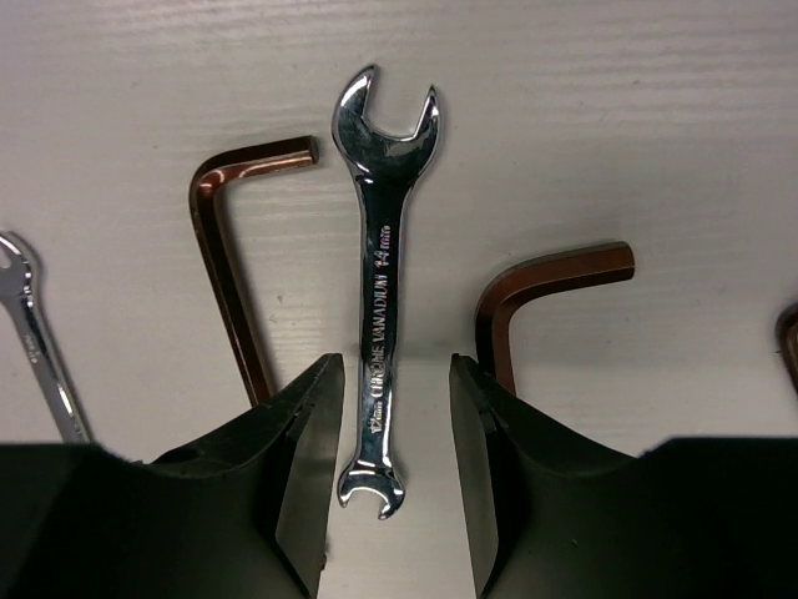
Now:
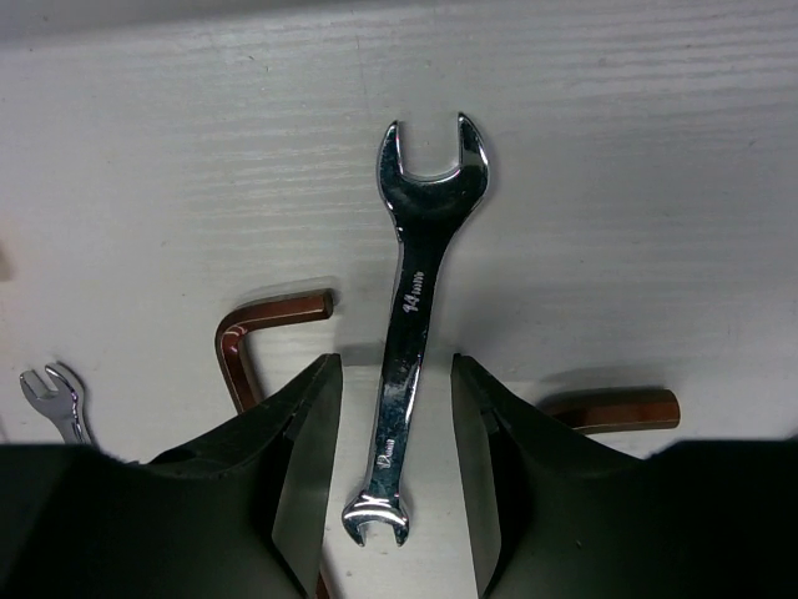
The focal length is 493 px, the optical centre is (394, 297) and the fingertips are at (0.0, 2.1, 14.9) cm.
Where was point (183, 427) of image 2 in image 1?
[152, 308]
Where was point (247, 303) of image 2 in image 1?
[224, 151]
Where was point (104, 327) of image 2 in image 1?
[64, 187]
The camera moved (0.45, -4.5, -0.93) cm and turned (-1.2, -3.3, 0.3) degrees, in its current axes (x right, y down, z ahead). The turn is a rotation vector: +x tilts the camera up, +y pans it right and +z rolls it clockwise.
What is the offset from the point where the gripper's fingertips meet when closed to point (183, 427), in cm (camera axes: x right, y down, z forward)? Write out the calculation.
In image 1: (152, 308)
Lens distortion: small
Without the rotation = (152, 308) rotated by (1.2, 3.3, -0.3) degrees = (186, 299)
Disparity in y = 299 − 427 = -128 px
Pixels from centre = 299 − 297 = 2 px
Depth = (focal length × move down − pixels from centre × move ahead) / disparity = (493 × (-4.5) − 2 × (-0.93)) / (-128) = (-2218.5 − (-1.86)) / (-128) = -2216.64 / (-128) = 17.3 cm
Right of the camera = (x − centre x) × depth / focal length = (183 − 394) × 17.3 / 493 = -7.4 cm
Down from the camera = (y − centre y) × depth / focal length = (427 − 297) × 17.3 / 493 = 4.6 cm
From the fingertips = (right, down, depth) − fingertips = (-7.4, 4.6, 17.3) − (0.0, 2.1, 14.9) = (-7.4, 2.5, 2.4) cm
Is that point where the fingertips would close? no
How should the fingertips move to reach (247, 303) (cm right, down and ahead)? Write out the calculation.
In image 1: (224, 151)
Lens distortion: small
Without the rotation = (224, 151) rotated by (1.2, 3.3, -0.3) degrees = (253, 143)
Disparity in y = 143 − 303 = -160 px
Pixels from centre = 143 − 297 = -154 px
Depth = (focal length × move down − pixels from centre × move ahead) / disparity = (493 × (-4.5) − (-154) × (-0.93)) / (-160) = (-2218.5 − 143.22) / (-160) = -2361.72 / (-160) = 14.8 cm
Right of the camera = (x − centre x) × depth / focal length = (247 − 394) × 14.8 / 493 = -4.4 cm
Down from the camera = (y − centre y) × depth / focal length = (303 − 297) × 14.8 / 493 = 0.2 cm
From the fingertips = (right, down, depth) − fingertips = (-4.4, 0.2, 14.8) − (0.0, 2.1, 14.9) = (-4.4, -1.9, -0.1) cm
Is that point where the fingertips would close? maybe
